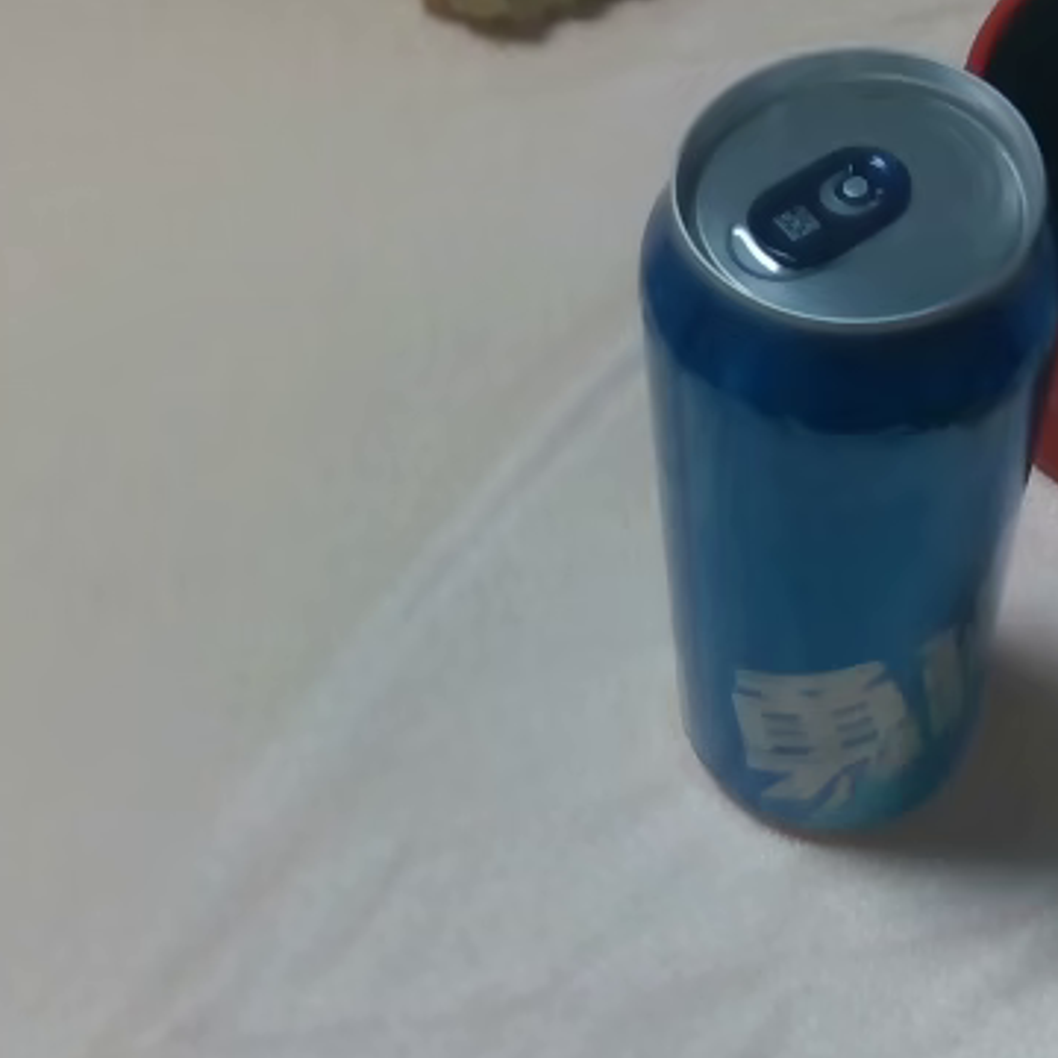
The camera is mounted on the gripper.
Jaw opening for the blue drink can at (x=856, y=289)? Give it in cm. Reply in plain English. Width-wise, the blue drink can at (x=856, y=289) comes in at 6.0 cm.
